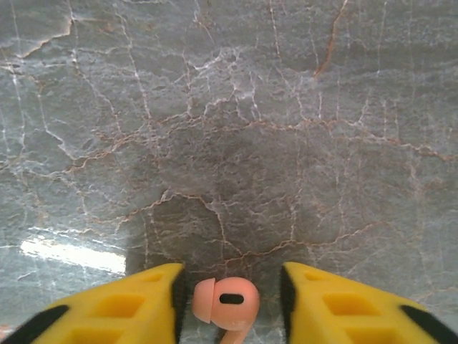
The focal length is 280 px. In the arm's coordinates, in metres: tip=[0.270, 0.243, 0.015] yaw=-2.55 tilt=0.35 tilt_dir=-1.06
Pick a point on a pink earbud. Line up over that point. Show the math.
Pink earbud: pixel (225, 301)
Spot straight below the gripper: (233, 275)
Offset right in the image ≈ -0.003 m
Offset up in the image ≈ -0.004 m
Image right, in the arm's axes = (cos(yaw), sin(yaw)) = (cos(-2.55), sin(-2.55)) = (-0.830, -0.558)
Image up, in the arm's axes = (-sin(yaw), cos(yaw)) = (0.558, -0.830)
Move = offset right × image right + offset up × image up = -0.003 × (-0.830, -0.558) + (-0.004) × (0.558, -0.830) = (0.000, 0.005) m
New position = tip + move = (0.270, 0.243) + (0.000, 0.005) = (0.270, 0.248) m
Length of the move = √(0.000² + 0.005²) = 0.005 m
Lined up to begin with (within 0.02 m)? 0.005 < 0.02, so yes
